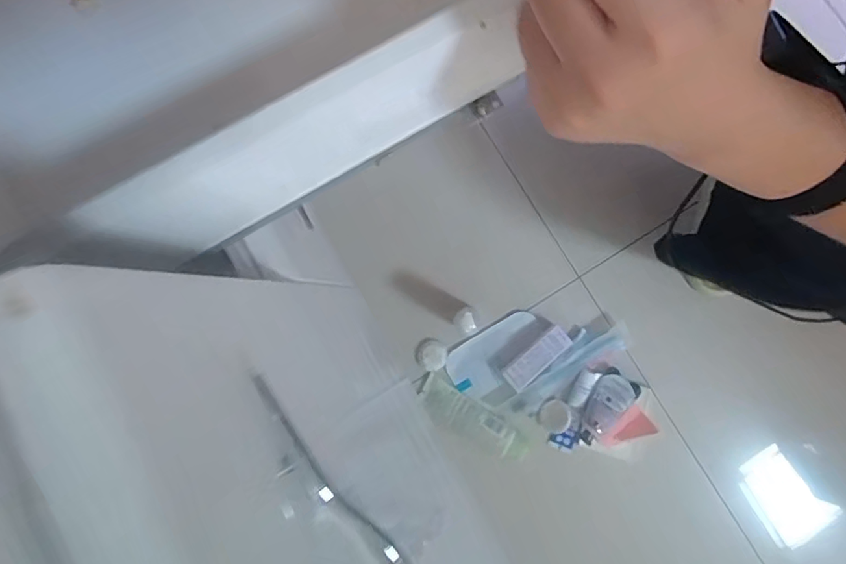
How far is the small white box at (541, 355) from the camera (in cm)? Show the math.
Edge pixels: (508, 386), (565, 331)
True span: about 10.8 cm
Span in the image = sqrt((565 - 508)^2 + (386 - 331)^2) = 79 px
Focal length: about 500 px
Distance from the camera = focal length * true span / span in the image = 500 * 10.8 / 79 = 68.4 cm
